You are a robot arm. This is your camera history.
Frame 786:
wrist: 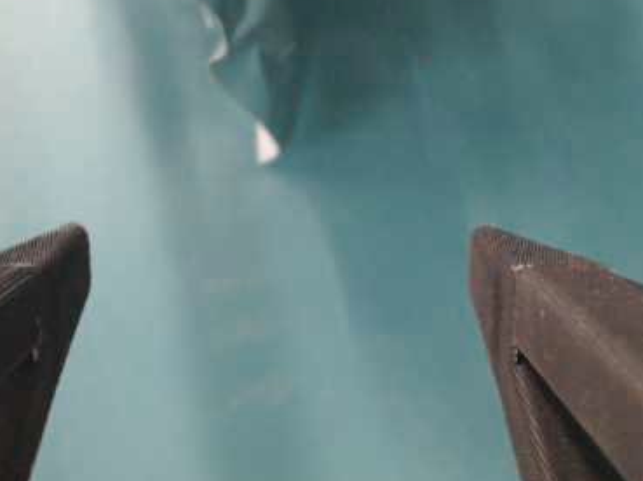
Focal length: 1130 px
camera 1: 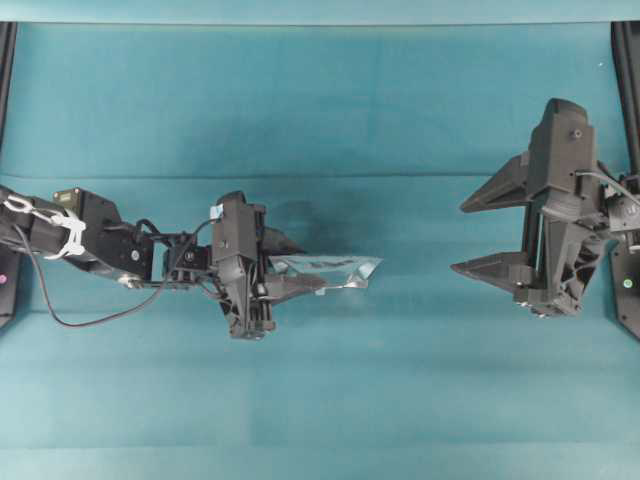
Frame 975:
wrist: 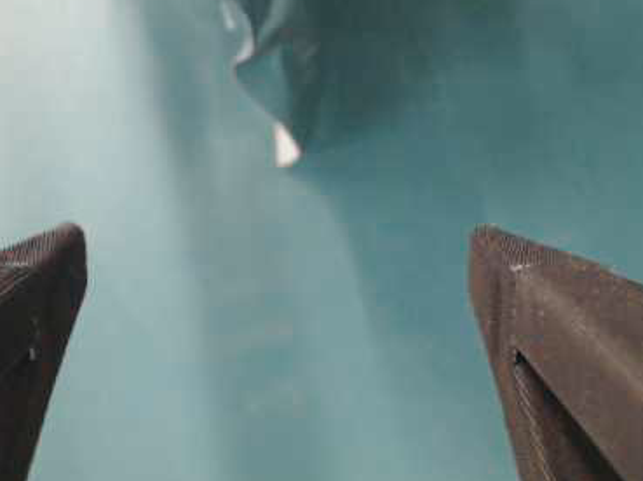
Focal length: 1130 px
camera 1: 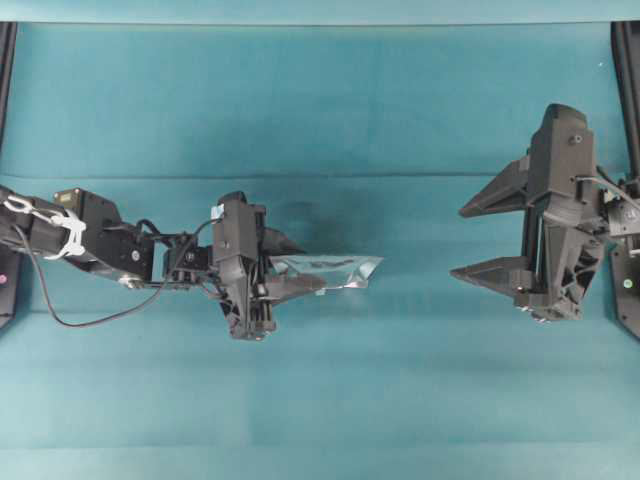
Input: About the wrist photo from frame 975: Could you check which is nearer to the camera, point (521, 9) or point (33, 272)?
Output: Closer: point (33, 272)
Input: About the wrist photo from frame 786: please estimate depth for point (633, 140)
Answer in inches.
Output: Somewhere near 14.5 inches.
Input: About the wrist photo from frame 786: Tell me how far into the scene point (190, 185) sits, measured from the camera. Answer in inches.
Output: Roughly 14.7 inches.
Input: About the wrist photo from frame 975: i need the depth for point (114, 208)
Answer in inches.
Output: It's roughly 14.7 inches from the lens.
